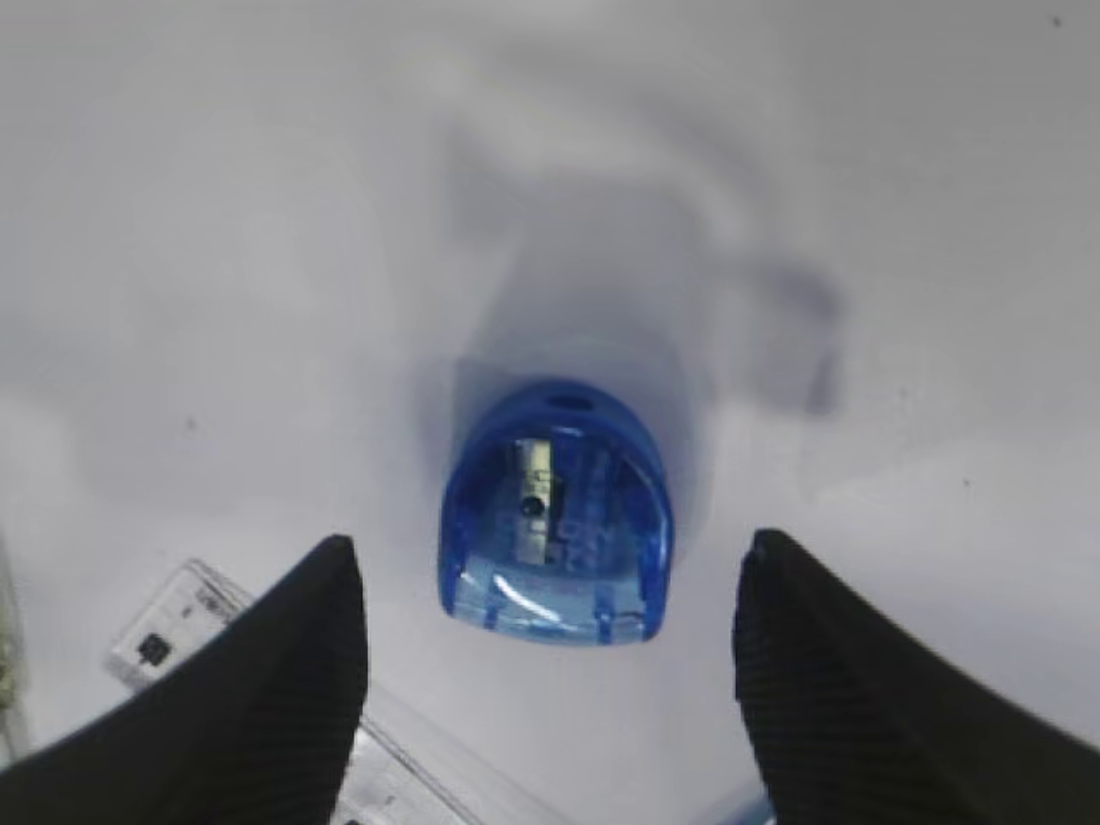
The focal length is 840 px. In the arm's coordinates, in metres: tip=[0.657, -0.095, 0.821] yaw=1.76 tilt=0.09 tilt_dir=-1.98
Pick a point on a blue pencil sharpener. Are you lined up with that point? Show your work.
Blue pencil sharpener: pixel (556, 516)
Spot straight below the gripper: (548, 521)
Offset right in the picture: about 0.000 m
Offset up in the picture: about 0.001 m
Picture right, in the arm's axes = (cos(yaw), sin(yaw)) = (cos(1.76), sin(1.76)) = (-0.188, 0.982)
Picture up, in the arm's axes = (-sin(yaw), cos(yaw)) = (-0.982, -0.188)
Move = offset right * picture right + offset up * picture up = 0.000 * (-0.188, 0.982) + 0.001 * (-0.982, -0.188) = (-0.001, 0.000) m
Goal = tip + move = (0.657, -0.095) + (-0.001, 0.000) = (0.656, -0.095) m
Distance to move = sqrt((-0.001)^2 + 0.000^2) = 0.001 m
Lined up (within 0.02 m)? 0.001 < 0.02, so yes
